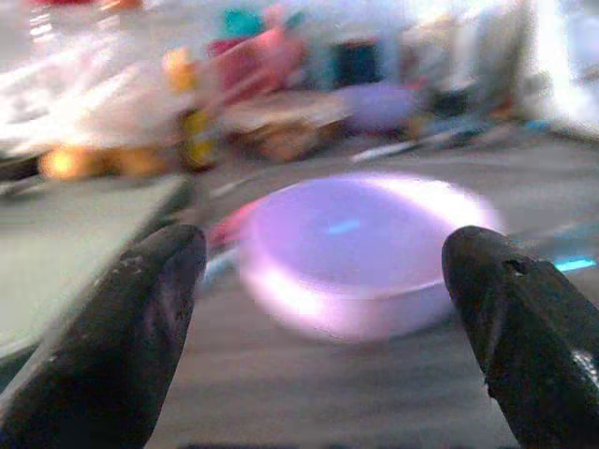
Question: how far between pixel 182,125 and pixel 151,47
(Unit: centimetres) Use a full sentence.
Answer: The vector from pixel 182,125 to pixel 151,47 has a length of 10.4 cm.

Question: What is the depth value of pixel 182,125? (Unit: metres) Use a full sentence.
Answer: Seen from the camera, pixel 182,125 lies at a depth of 0.491 m.

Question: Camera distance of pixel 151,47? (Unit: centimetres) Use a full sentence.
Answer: The distance between the lens and pixel 151,47 is 47.8 cm.

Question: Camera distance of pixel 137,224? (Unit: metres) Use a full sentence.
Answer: Measured from the camera, pixel 137,224 is 0.350 m away.

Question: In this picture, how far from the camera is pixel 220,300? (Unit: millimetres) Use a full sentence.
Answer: The estimated depth of pixel 220,300 from the camera is 270 mm.

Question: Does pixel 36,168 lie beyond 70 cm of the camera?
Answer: no

